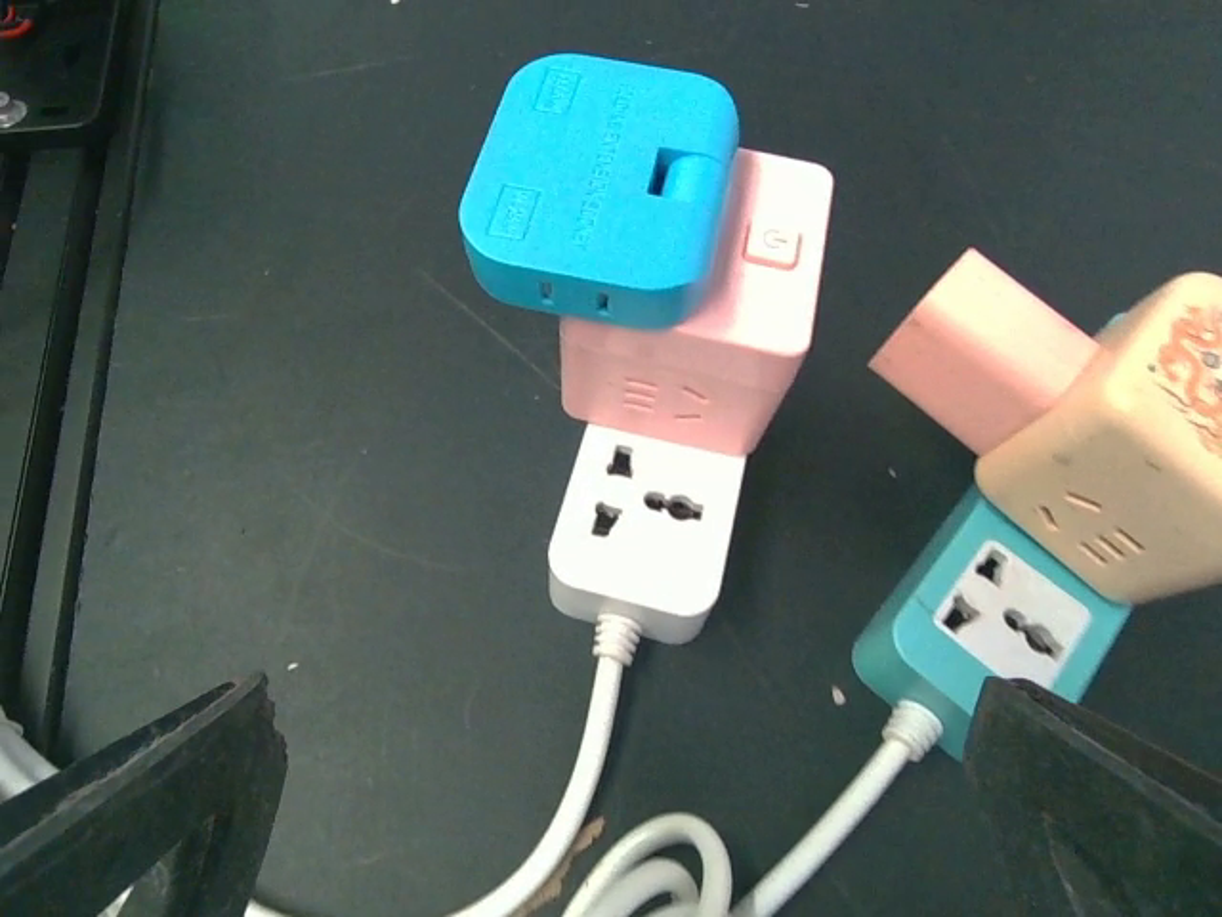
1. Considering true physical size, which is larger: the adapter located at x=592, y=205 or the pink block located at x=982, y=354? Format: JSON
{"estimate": "adapter"}
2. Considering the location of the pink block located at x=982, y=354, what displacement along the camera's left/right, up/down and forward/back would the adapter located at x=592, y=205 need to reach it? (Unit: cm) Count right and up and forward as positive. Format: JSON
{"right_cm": 10.0, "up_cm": -2.8, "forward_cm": 2.8}
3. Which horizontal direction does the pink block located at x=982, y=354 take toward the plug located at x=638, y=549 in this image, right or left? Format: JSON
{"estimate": "left"}
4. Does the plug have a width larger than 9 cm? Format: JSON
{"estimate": false}
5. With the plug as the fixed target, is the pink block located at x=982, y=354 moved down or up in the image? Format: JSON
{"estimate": "down"}
